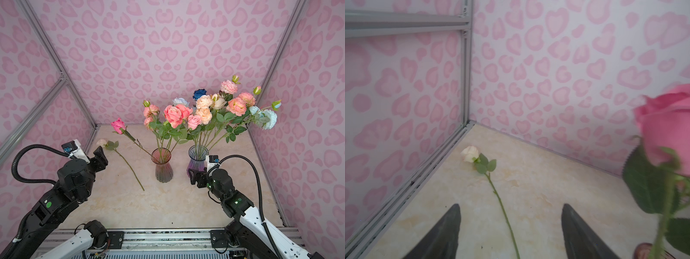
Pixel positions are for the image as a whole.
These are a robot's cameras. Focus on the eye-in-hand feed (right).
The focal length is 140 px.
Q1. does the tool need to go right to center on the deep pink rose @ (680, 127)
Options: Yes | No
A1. Yes

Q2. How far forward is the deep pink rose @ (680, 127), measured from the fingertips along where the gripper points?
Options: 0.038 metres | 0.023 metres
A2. 0.023 metres

